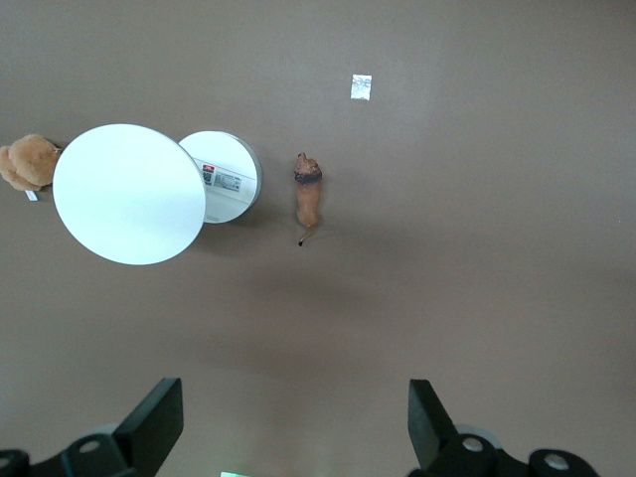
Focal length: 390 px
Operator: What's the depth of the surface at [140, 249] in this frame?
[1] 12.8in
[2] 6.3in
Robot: 1
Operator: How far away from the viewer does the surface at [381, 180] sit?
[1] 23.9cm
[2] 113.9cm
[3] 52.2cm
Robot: 3
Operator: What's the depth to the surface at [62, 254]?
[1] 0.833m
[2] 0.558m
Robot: 2
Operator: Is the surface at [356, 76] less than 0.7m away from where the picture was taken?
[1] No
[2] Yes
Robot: 2
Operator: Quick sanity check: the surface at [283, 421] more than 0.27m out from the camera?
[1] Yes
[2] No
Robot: 1
